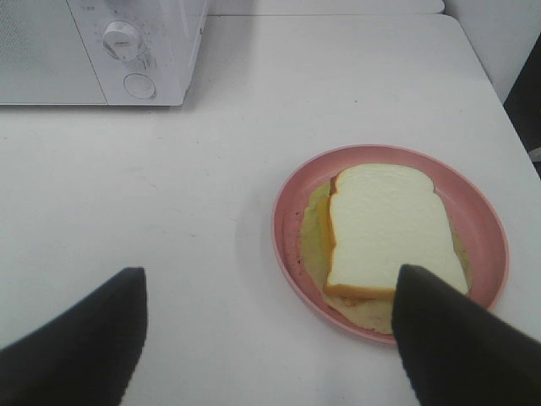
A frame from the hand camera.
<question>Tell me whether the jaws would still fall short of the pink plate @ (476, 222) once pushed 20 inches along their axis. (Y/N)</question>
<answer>N</answer>
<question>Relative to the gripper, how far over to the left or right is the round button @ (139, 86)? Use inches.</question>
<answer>5.7 inches to the left, more or less.</answer>
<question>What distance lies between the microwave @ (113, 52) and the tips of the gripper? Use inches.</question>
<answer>It measures 15.9 inches.</answer>
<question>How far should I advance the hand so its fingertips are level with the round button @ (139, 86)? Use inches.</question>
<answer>Approx. 16.2 inches.</answer>
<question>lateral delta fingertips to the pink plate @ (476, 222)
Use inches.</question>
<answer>8.0 inches to the right, more or less.</answer>
